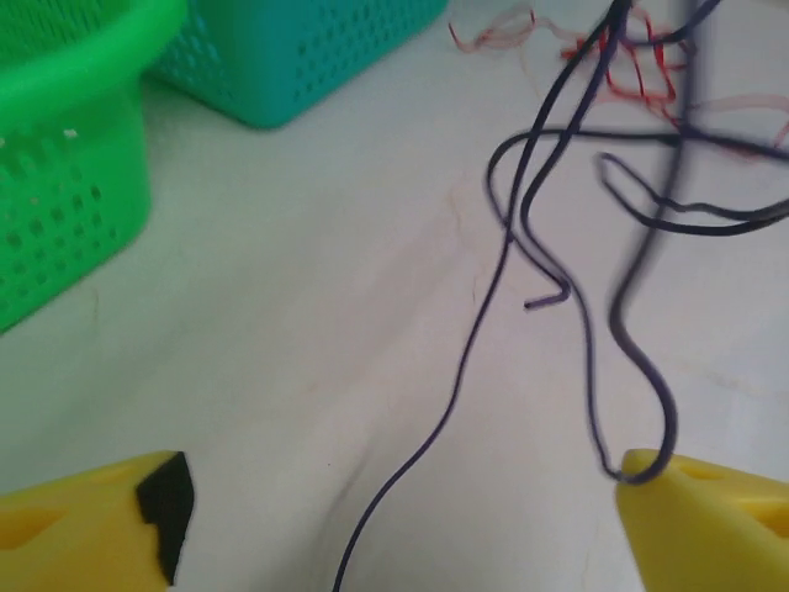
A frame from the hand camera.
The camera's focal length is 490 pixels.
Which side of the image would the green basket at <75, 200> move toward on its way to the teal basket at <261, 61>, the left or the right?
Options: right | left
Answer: right
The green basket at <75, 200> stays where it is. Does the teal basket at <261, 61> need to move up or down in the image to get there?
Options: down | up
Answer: down
